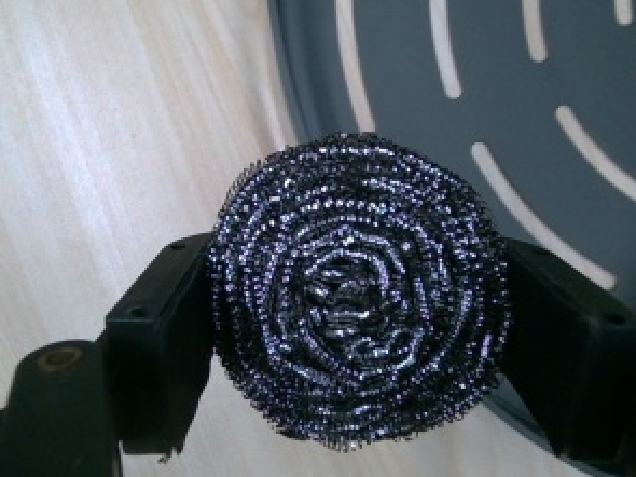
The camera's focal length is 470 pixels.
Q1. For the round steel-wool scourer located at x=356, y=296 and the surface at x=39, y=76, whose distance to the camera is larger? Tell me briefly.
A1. The farther one is the surface at x=39, y=76.

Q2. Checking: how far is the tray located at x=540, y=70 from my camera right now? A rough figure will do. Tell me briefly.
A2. The depth is 202 mm.

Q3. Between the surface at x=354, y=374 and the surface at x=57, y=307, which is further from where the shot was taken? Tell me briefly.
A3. The surface at x=57, y=307 is the more distant one.

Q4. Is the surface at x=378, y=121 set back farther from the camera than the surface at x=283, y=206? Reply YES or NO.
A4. YES

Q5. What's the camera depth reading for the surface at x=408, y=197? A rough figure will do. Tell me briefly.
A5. About 81 mm.

